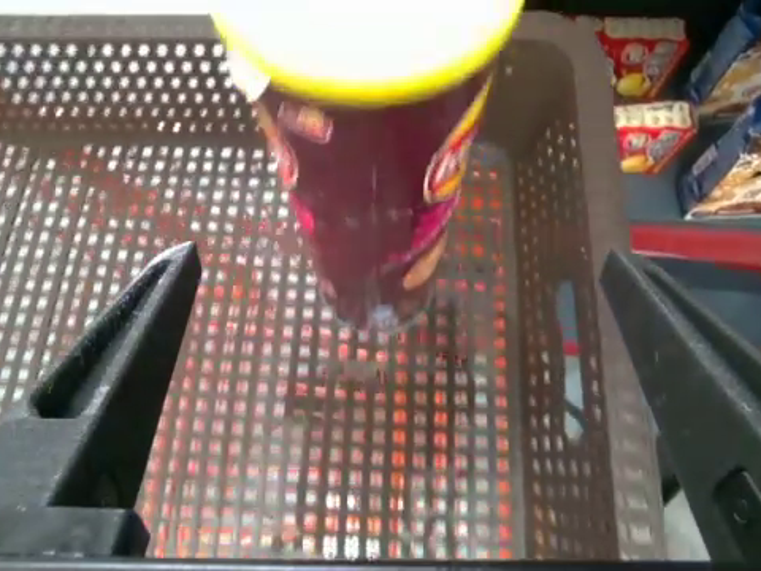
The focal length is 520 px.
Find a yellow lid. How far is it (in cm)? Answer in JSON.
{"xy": [371, 53], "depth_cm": 10.6}
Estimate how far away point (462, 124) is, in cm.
12.9
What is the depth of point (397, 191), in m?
0.143
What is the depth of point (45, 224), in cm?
32.9
